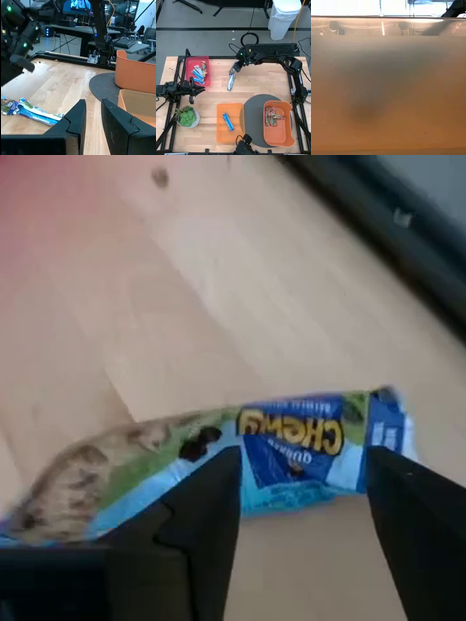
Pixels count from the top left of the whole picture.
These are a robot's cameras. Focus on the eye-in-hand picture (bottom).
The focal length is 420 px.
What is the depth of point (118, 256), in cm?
18.7
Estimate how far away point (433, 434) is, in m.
0.142
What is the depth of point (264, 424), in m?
0.125
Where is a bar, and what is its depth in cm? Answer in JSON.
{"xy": [289, 446], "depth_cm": 12.3}
